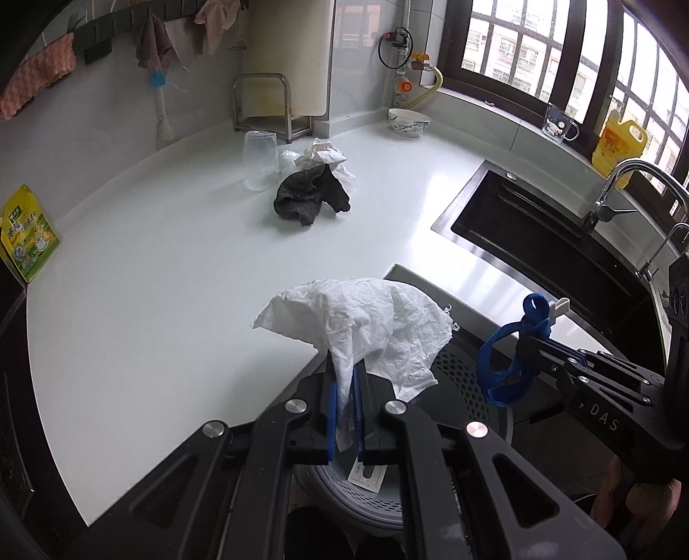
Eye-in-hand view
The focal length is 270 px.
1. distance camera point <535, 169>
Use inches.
It's about 21.7 inches away.
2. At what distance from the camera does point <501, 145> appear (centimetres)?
58.0 centimetres from the camera.
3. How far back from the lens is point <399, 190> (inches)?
I'd say 16.6 inches.
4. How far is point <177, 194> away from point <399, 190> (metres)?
About 0.398 metres.
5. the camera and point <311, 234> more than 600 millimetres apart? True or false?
False.
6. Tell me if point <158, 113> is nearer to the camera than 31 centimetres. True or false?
False.
